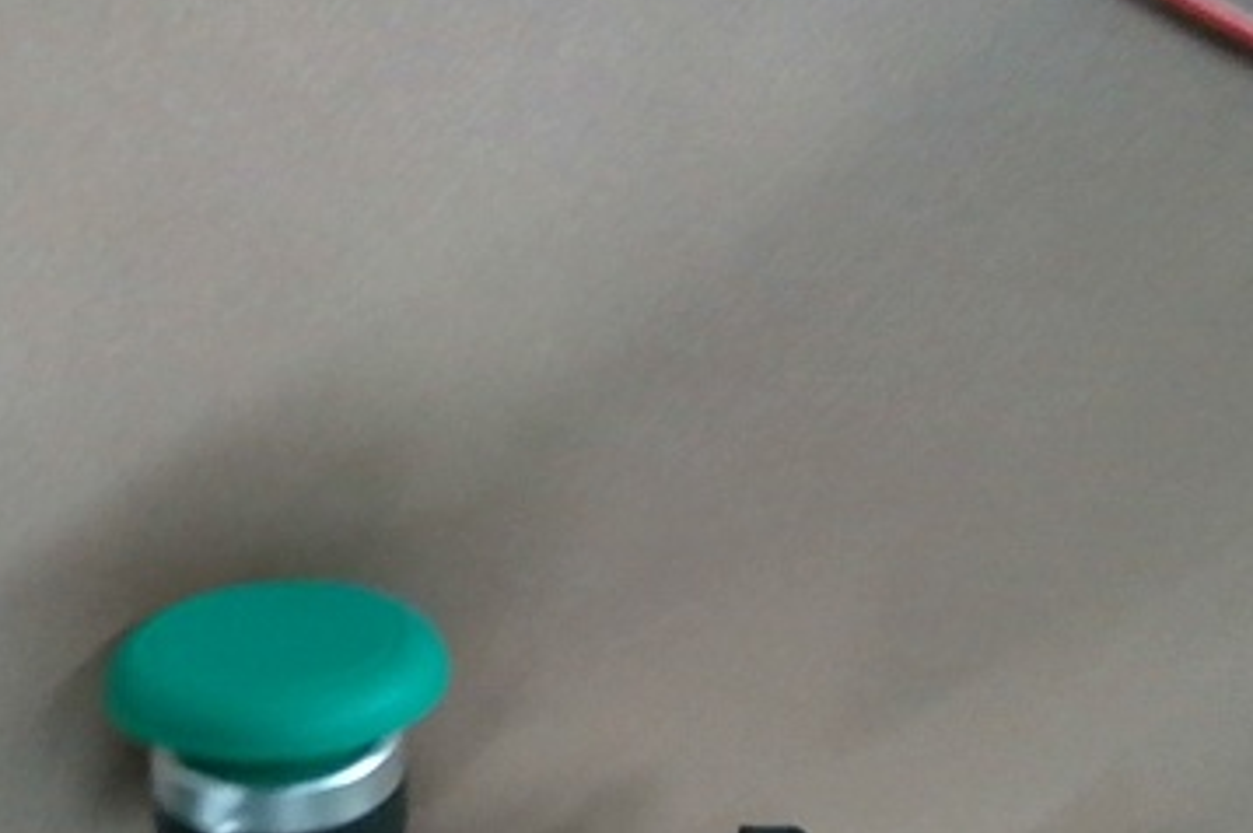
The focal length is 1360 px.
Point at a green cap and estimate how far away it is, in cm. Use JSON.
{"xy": [267, 677], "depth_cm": 14.9}
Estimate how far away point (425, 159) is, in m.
0.17
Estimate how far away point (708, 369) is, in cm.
17.5
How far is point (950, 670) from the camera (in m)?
0.18
